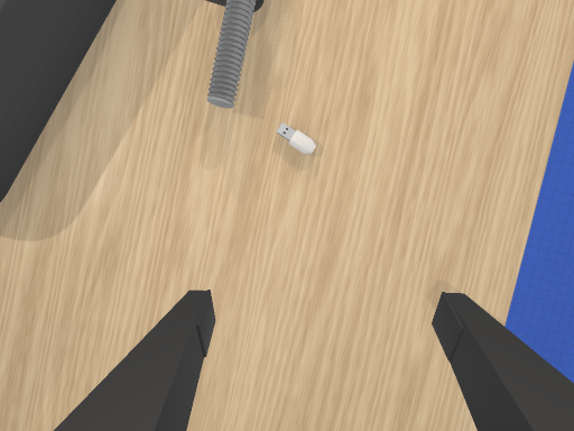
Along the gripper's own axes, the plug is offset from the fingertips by 0.8 cm left, 0.5 cm up and 15.7 cm forward.
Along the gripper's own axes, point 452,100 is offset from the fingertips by 11.0 cm right, 2.8 cm up and 18.3 cm forward.
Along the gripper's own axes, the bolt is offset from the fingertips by 5.4 cm left, 6.2 cm up and 16.7 cm forward.
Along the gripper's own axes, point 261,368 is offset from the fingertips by 3.4 cm left, 15.6 cm down and 8.0 cm forward.
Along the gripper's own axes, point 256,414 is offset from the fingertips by 3.8 cm left, 18.9 cm down and 6.2 cm forward.
